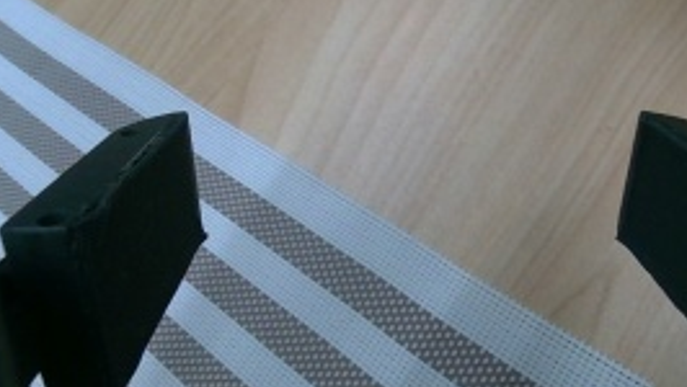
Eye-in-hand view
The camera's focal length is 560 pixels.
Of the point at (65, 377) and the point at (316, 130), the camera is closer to the point at (65, 377).
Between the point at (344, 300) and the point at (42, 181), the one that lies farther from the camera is the point at (42, 181).
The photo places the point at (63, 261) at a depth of sixty-eight millimetres.
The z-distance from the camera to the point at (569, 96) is one hundred fifty-eight millimetres.
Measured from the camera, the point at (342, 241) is one hundred sixty-six millimetres away.
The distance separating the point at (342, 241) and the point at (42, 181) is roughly one hundred eighteen millimetres.
